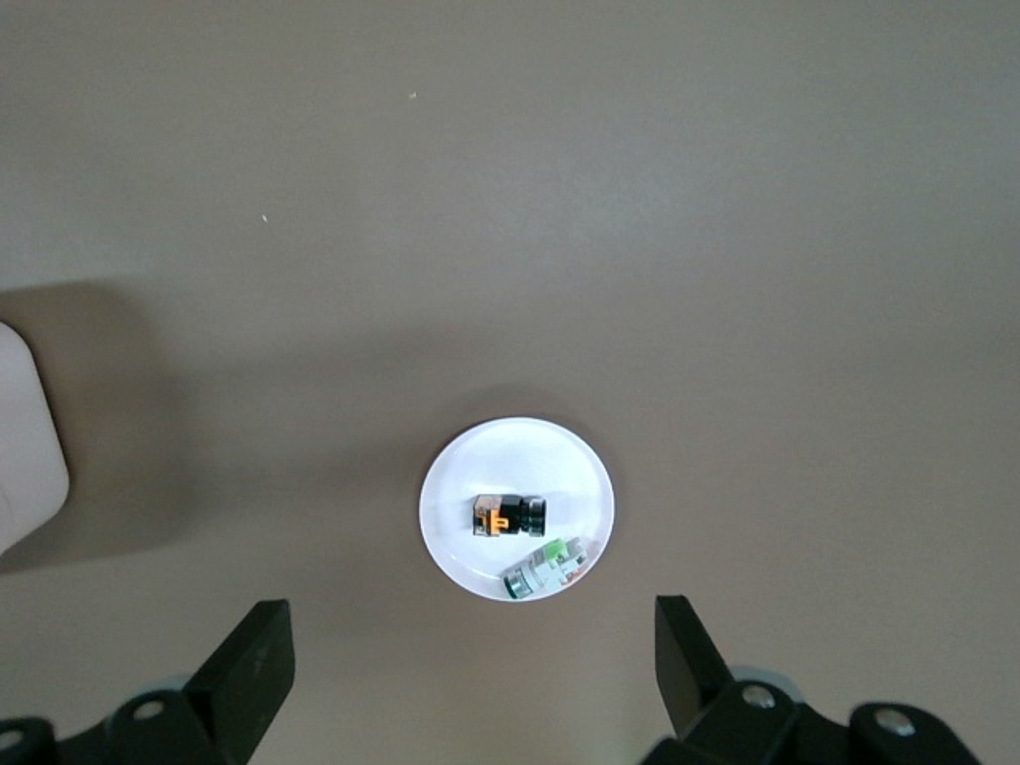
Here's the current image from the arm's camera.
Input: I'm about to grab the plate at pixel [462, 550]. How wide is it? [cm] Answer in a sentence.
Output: I'd put it at 18.6cm.
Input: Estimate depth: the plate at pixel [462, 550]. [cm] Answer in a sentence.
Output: I'd say 59.6cm.
